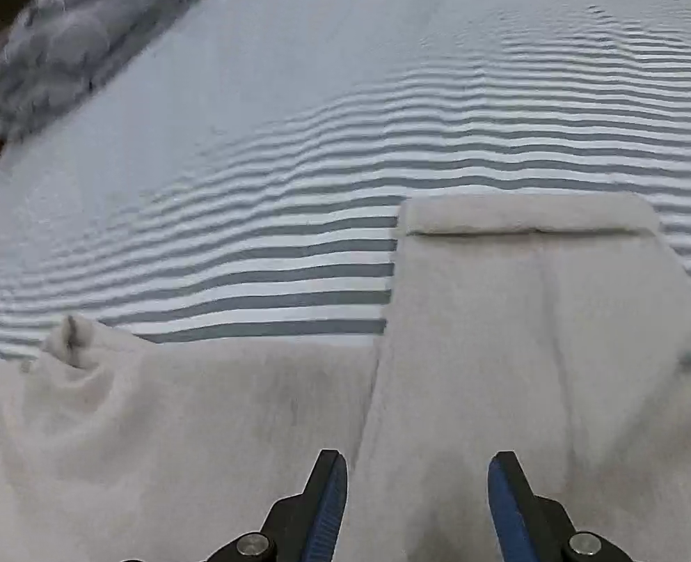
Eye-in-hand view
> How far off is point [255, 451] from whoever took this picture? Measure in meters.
about 0.206 m
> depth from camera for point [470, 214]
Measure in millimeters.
about 245 mm
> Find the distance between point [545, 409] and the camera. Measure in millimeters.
about 170 mm
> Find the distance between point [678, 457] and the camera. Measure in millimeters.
about 135 mm
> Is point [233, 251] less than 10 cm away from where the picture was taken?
no
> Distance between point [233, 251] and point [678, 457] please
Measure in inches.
about 11.6 in
